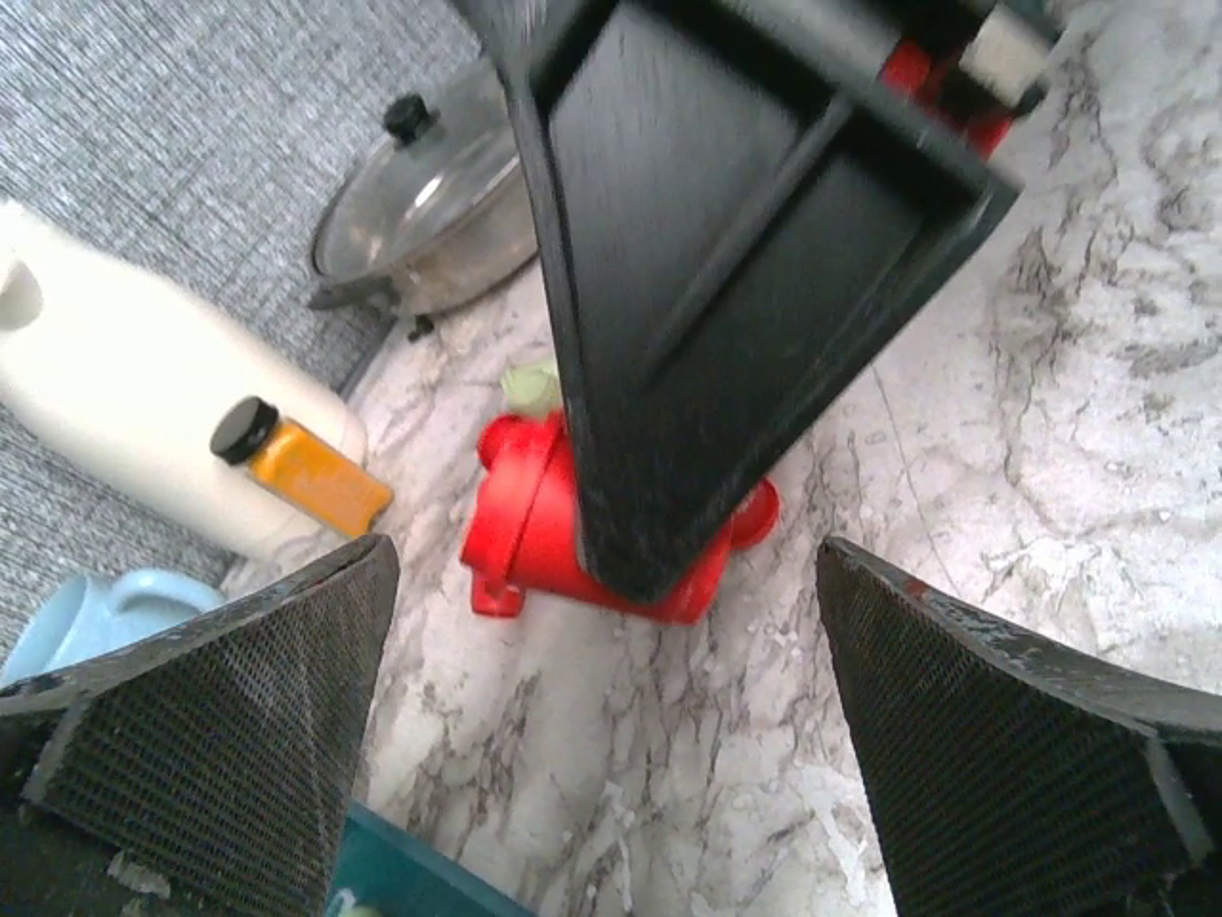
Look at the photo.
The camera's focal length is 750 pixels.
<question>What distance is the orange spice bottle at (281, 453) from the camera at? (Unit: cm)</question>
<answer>43.9</answer>
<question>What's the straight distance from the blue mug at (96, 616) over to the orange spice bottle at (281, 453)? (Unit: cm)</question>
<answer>15.1</answer>
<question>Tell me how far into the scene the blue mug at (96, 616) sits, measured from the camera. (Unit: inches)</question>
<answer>17.5</answer>
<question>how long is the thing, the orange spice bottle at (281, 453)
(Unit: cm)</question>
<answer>10.7</answer>
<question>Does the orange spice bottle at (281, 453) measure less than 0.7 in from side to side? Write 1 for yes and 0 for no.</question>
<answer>0</answer>
